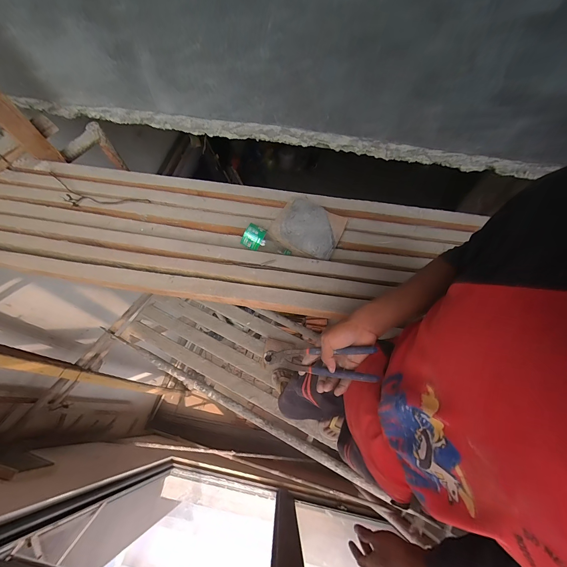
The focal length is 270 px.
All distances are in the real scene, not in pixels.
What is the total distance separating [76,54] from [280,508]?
1.954 meters

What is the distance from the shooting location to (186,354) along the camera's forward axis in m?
1.365

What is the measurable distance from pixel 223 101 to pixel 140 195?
0.364 meters

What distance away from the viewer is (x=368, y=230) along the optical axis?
700 millimetres

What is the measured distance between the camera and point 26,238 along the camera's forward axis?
2.202 feet

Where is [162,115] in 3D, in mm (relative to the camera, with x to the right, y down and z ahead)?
(-392, -545, 869)

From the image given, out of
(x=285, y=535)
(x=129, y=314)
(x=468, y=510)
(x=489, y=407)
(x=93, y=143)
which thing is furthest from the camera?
(x=129, y=314)

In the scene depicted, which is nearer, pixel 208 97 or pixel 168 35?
pixel 168 35

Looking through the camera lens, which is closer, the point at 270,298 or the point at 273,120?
the point at 270,298

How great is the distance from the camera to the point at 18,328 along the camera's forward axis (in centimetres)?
127.5

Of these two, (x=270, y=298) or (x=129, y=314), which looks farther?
(x=129, y=314)

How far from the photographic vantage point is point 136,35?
2.217ft

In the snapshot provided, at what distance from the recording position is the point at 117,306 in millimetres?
1862

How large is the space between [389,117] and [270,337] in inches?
41.22

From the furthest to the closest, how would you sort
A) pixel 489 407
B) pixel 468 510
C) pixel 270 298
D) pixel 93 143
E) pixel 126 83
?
pixel 93 143, pixel 126 83, pixel 270 298, pixel 468 510, pixel 489 407

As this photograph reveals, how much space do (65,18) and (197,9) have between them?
36.4 cm

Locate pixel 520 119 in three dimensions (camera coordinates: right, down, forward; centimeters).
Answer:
(60.2, -41.7, 68.2)

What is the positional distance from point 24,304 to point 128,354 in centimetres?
89.2

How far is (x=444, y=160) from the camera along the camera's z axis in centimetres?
82.6

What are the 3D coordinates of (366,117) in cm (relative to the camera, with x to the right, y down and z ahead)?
(24.2, -48.7, 78.5)

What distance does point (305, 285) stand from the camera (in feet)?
1.983

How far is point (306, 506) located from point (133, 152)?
2.640m

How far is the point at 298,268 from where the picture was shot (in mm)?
630
